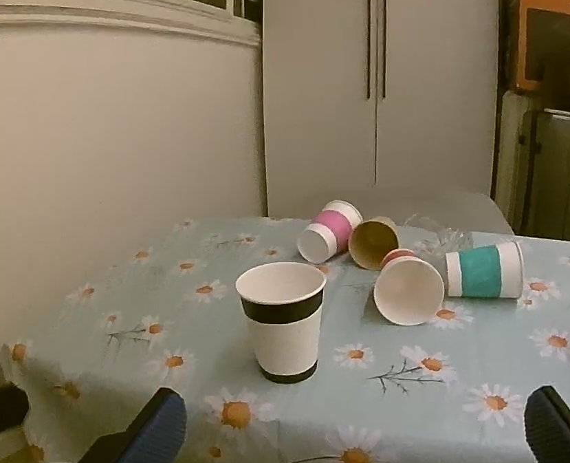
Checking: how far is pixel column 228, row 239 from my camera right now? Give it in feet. 2.4
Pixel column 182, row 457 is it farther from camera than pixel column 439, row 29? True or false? false
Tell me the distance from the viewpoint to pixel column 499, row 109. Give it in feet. 5.0
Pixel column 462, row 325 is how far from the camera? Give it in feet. 1.4
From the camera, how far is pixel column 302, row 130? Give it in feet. 6.0
